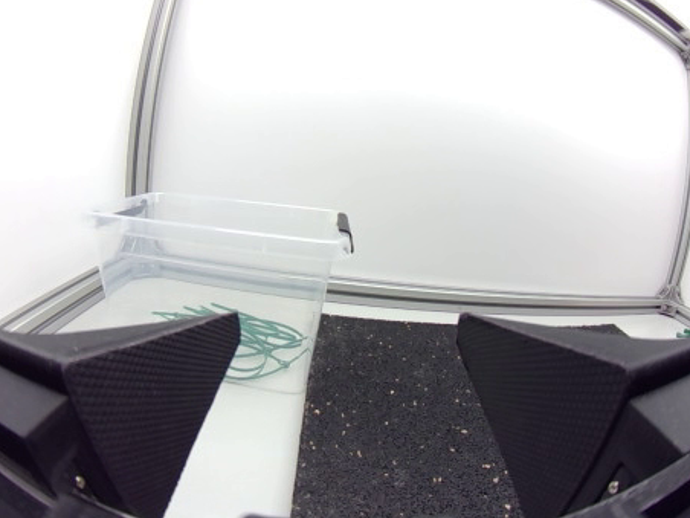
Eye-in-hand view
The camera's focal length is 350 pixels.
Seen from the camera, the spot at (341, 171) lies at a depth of 23 inches.
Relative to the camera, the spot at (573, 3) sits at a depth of 19 inches.
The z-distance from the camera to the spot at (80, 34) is 12 inches.
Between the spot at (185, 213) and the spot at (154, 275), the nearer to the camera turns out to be the spot at (154, 275).
